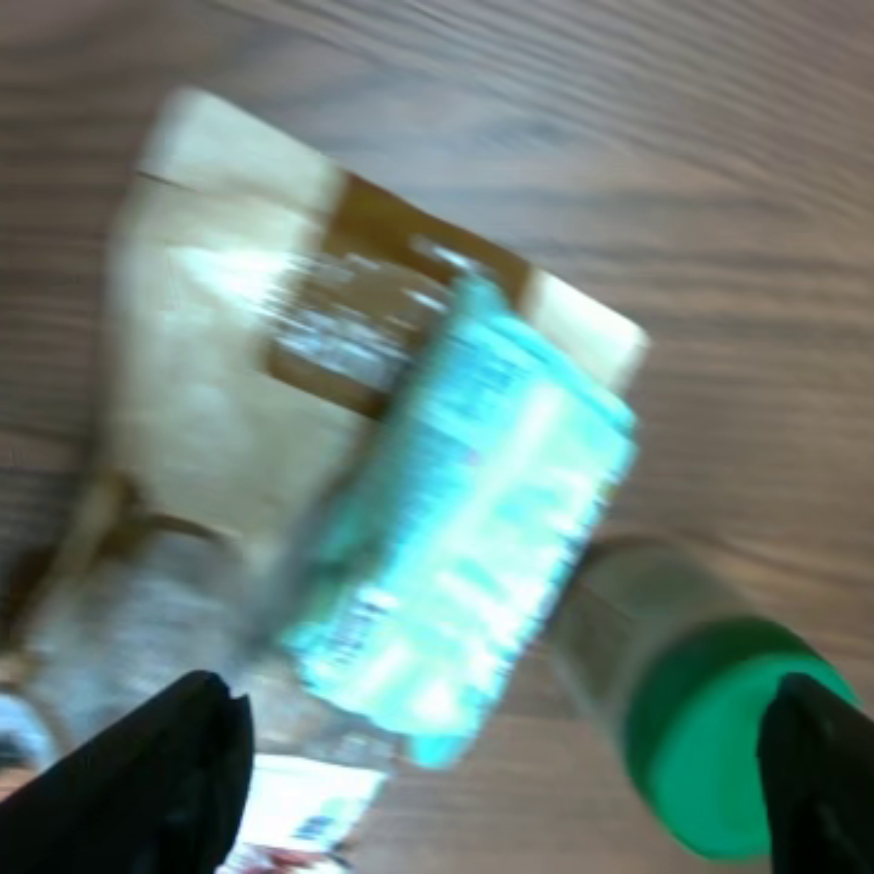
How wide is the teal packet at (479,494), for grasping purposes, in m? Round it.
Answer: 0.07 meters.
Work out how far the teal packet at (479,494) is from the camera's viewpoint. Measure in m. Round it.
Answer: 0.22 meters.
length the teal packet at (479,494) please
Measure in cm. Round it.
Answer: 12 centimeters.
